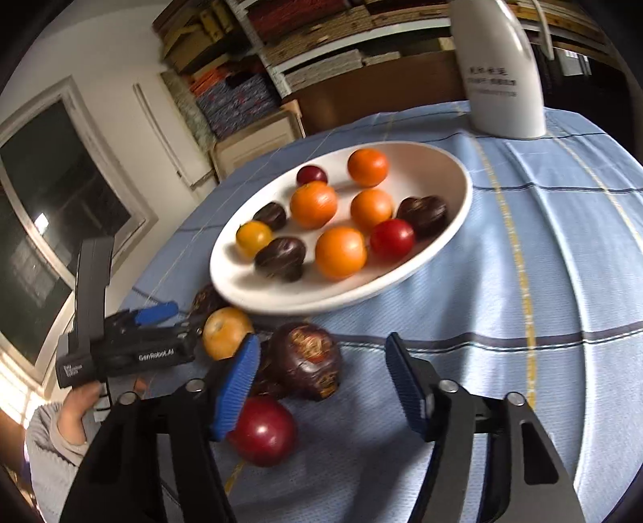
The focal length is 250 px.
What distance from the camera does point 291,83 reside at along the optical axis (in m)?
0.996

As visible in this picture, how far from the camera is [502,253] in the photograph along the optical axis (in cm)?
14.6

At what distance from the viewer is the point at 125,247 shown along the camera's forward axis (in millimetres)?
1011

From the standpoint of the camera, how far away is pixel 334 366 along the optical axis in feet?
0.410

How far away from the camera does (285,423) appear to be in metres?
0.109

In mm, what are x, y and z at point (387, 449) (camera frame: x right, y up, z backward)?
(32, -88, -99)

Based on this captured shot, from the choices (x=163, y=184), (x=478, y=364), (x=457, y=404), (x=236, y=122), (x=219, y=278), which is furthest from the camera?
(x=236, y=122)

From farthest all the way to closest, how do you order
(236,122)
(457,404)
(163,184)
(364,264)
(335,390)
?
(236,122) > (163,184) > (364,264) > (335,390) > (457,404)

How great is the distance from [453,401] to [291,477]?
101 mm

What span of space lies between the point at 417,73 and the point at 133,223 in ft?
5.341

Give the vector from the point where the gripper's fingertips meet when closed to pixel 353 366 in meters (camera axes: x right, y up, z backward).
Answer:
(0.017, -0.019, -0.012)

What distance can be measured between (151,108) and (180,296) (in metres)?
1.438

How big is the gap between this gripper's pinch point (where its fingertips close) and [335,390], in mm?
31

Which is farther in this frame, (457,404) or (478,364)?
(478,364)

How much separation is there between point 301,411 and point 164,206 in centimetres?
144.1

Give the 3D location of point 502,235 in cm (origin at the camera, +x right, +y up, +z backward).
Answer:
(14.0, 3.0, -15.6)

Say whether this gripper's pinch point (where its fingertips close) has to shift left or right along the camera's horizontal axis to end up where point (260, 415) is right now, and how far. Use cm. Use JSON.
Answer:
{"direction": "left", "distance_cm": 3.3}

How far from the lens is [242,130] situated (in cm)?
119.9

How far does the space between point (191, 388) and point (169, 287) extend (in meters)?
0.317

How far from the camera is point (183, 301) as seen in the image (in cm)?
28.0

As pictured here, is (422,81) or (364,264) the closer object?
(364,264)

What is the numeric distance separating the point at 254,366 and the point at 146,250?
4.414 ft

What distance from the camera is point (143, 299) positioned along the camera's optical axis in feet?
1.113

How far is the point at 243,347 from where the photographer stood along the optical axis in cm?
10.1

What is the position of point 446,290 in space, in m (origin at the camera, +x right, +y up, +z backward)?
(0.082, -0.010, -0.150)

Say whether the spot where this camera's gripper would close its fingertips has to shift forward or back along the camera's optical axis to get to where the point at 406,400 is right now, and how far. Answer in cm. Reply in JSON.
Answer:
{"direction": "back", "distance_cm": 4.9}

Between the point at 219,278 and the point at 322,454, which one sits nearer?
the point at 322,454
